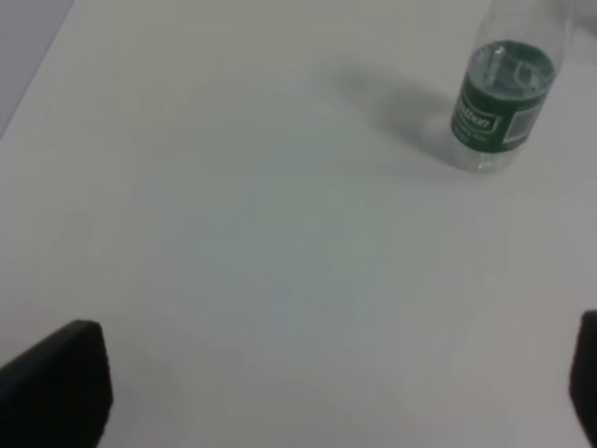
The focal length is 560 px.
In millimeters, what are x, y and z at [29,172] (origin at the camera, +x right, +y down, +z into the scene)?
(-223, -45, 463)

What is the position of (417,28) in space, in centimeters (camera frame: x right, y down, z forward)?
(11.4, -19.9, 57.2)

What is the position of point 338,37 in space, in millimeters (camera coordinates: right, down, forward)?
(34, -188, 563)

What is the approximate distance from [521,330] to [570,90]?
25.6cm

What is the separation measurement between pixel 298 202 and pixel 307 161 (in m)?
0.043

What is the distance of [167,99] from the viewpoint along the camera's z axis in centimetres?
51.3

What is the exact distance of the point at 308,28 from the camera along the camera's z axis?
22.55 inches

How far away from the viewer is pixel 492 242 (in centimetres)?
42.5

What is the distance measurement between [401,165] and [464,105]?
72 millimetres

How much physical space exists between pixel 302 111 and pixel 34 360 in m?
0.425

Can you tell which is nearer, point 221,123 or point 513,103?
point 513,103

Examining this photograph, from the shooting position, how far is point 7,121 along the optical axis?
1.633ft

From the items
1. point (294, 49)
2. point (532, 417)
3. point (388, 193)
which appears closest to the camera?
point (532, 417)

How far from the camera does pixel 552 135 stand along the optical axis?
0.487m

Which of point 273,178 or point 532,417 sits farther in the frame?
point 273,178

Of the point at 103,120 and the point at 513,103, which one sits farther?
the point at 103,120

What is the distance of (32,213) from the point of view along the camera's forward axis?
1.441 ft

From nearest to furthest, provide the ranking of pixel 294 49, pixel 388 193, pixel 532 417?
pixel 532 417 < pixel 388 193 < pixel 294 49

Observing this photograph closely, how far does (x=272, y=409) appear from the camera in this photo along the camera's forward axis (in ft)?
1.146

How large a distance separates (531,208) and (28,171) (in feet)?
1.320

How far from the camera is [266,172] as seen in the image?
1.523 feet

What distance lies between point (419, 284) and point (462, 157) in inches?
4.60

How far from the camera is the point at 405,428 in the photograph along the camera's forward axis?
1.124 feet
